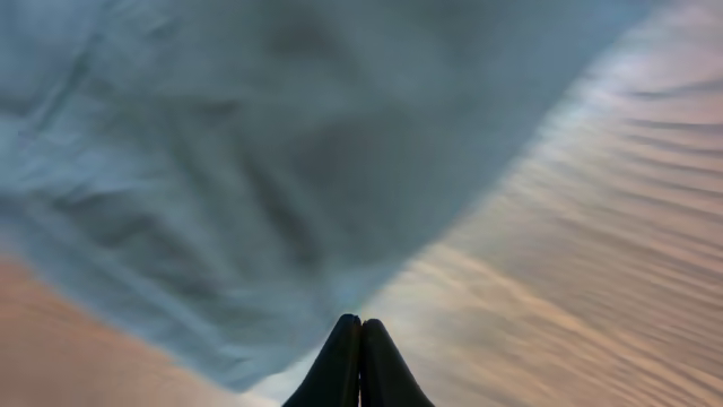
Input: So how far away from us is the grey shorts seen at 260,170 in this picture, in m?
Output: 0.183 m.
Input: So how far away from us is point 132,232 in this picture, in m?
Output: 0.209 m.
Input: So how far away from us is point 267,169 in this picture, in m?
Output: 0.182 m.
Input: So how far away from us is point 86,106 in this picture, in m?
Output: 0.182 m.
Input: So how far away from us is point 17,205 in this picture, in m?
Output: 0.212 m.
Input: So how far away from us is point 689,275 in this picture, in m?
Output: 0.175 m.
